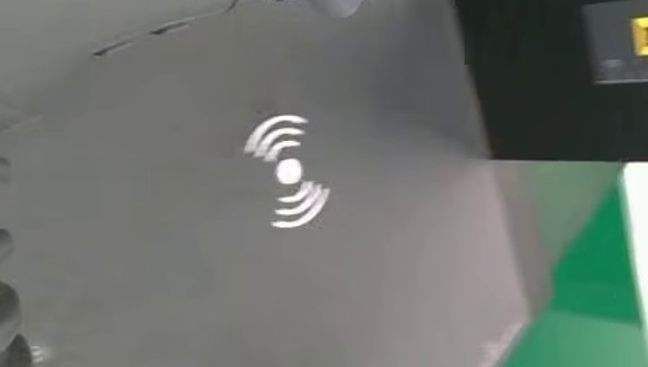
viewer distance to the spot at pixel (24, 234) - 225 mm
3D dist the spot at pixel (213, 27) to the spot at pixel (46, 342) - 132 mm
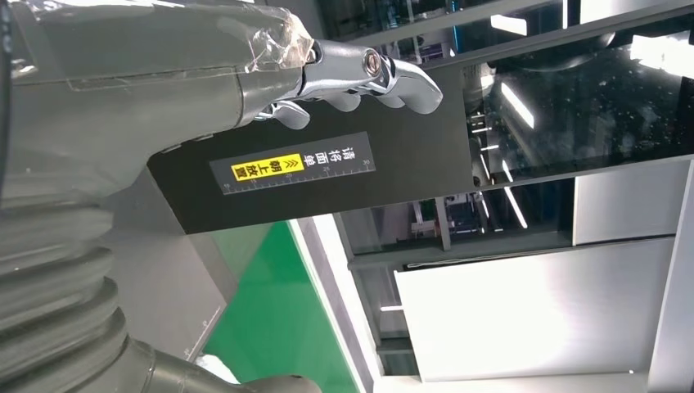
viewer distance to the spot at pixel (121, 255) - 395 mm
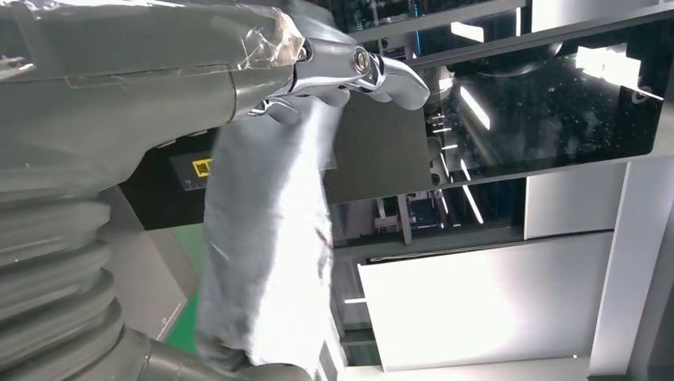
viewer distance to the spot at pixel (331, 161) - 384 mm
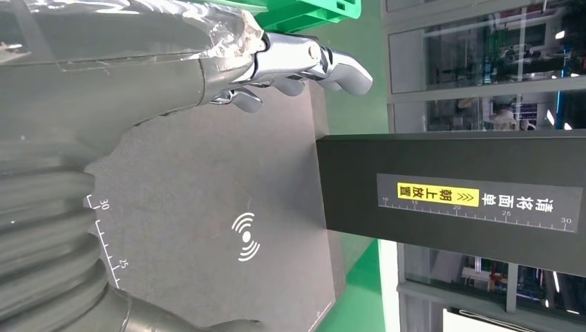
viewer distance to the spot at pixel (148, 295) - 236 mm
